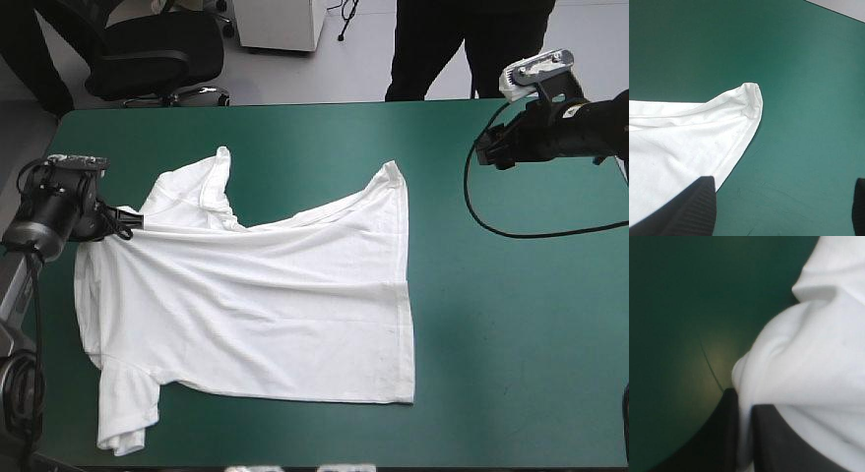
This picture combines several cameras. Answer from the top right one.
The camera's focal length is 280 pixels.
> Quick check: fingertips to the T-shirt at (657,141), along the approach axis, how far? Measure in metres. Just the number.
0.261
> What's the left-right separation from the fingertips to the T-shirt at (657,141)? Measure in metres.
left by 0.179
